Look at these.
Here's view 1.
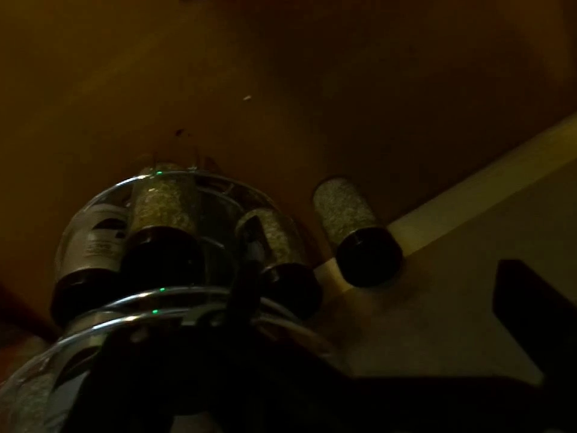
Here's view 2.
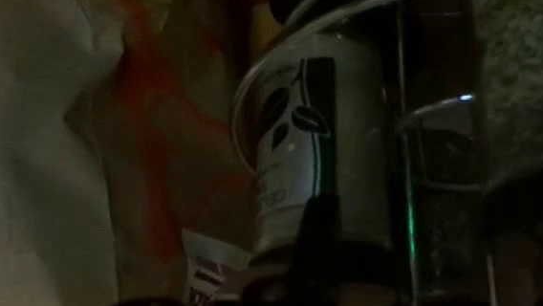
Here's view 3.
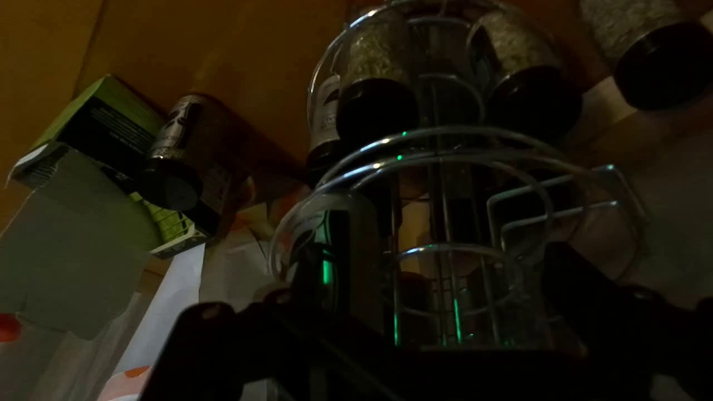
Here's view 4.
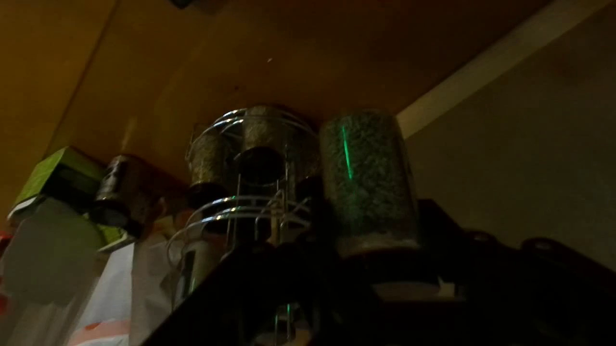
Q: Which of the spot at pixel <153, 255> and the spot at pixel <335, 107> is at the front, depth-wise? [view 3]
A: The spot at pixel <335, 107>.
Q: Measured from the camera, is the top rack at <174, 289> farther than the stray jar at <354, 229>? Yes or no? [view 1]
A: No.
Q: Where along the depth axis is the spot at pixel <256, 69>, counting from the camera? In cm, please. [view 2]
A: 23.0cm.
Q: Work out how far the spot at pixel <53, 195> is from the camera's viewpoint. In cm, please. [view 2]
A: 26.8cm.
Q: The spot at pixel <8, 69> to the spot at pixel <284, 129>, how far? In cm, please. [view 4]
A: 29.5cm.
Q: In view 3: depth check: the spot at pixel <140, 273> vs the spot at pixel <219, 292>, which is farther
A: The spot at pixel <140, 273>.
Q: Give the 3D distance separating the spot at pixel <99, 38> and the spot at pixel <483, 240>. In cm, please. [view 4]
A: 38.6cm.
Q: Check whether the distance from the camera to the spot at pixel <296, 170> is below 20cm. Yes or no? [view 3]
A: No.
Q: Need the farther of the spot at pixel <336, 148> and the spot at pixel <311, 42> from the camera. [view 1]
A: The spot at pixel <336, 148>.
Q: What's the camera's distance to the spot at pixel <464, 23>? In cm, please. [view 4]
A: 35.6cm.
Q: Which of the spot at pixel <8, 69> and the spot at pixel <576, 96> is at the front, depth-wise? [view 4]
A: The spot at pixel <576, 96>.
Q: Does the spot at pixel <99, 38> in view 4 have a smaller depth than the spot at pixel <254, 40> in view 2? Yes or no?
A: Yes.
